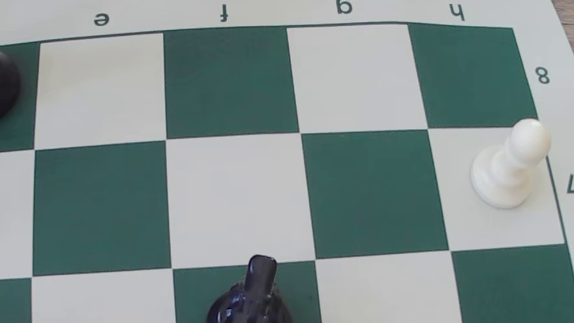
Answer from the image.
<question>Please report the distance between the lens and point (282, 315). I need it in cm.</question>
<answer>Estimated at 18.7cm.</answer>
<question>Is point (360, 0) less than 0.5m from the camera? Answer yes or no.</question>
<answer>Yes</answer>
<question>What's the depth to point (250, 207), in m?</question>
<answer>Estimated at 0.212m.</answer>
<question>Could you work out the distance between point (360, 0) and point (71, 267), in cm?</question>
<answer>Close to 12.0cm.</answer>
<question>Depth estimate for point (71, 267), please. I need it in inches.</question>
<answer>Roughly 7.9in from the viewpoint.</answer>
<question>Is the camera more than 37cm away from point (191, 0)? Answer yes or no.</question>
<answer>No</answer>
